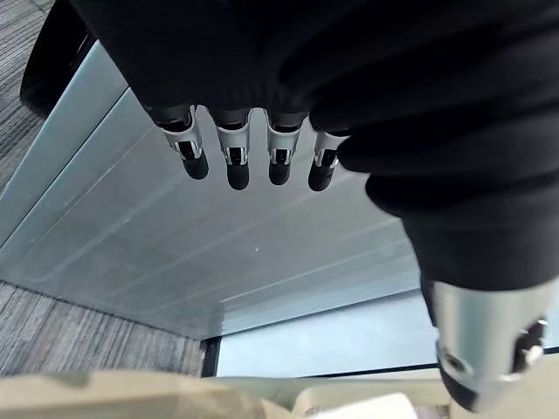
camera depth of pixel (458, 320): 9cm
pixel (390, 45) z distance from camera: 5cm
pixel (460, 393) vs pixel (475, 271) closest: pixel (475, 271)
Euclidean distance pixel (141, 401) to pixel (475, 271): 20cm
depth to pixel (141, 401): 16cm
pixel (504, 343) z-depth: 10cm
